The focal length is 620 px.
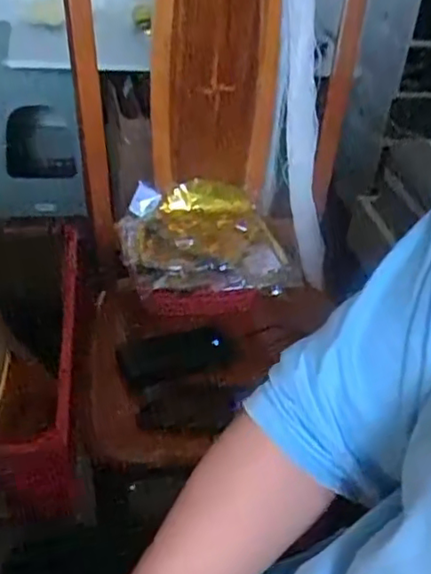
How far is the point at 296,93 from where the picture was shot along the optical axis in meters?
1.146

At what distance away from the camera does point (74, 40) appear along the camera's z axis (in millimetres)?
1623

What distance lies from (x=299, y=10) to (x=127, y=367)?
25.62 inches

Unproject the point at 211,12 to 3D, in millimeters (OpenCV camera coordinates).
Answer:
(-8, -403, 1038)

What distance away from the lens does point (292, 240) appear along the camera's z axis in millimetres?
1153

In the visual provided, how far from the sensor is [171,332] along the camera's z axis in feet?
2.931

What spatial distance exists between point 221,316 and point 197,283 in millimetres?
61

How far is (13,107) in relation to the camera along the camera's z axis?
2035 mm

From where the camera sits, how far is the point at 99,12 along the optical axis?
2178 mm

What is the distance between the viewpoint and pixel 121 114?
1974mm

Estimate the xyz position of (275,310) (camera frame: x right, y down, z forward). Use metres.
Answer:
(0.089, 0.040, 0.952)

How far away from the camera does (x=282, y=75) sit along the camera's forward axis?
45.27 inches

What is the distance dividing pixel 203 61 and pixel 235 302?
37.8cm

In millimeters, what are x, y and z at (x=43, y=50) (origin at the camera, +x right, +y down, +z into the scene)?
(-484, -642, 1886)

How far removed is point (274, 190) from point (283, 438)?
2.717 feet

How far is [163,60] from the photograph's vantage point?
1154 millimetres
